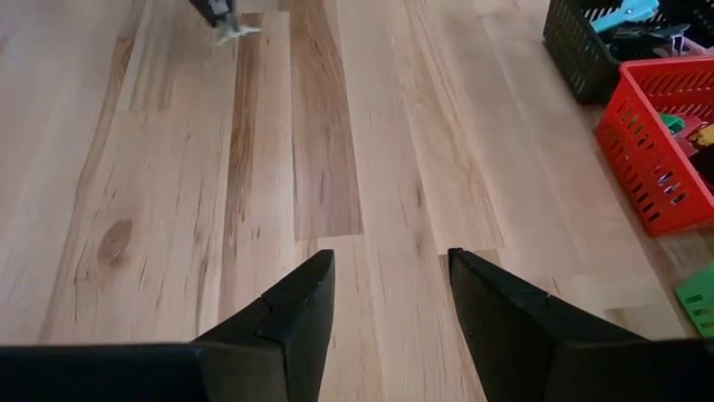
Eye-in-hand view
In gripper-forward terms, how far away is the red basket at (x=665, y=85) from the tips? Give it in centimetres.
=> 16.3cm.
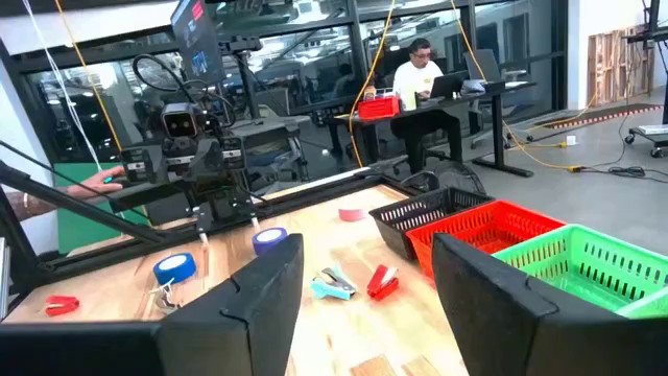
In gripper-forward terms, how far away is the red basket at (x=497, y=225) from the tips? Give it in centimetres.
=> 31.7cm.
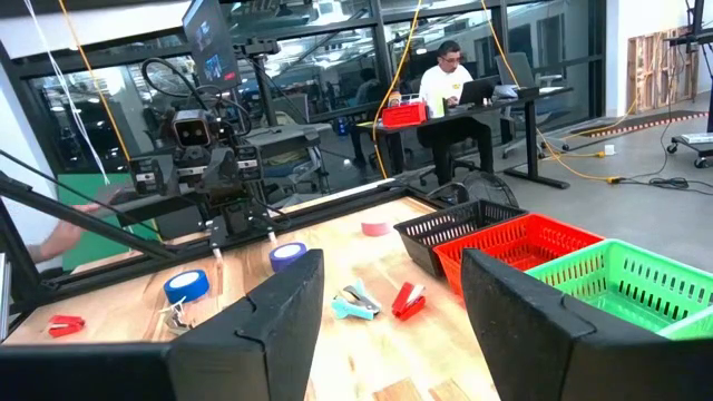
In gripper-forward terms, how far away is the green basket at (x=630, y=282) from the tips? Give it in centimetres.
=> 20.6cm.
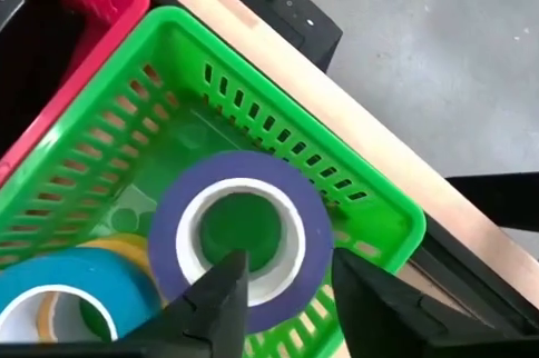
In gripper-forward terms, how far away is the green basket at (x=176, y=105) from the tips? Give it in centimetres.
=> 6.7cm.
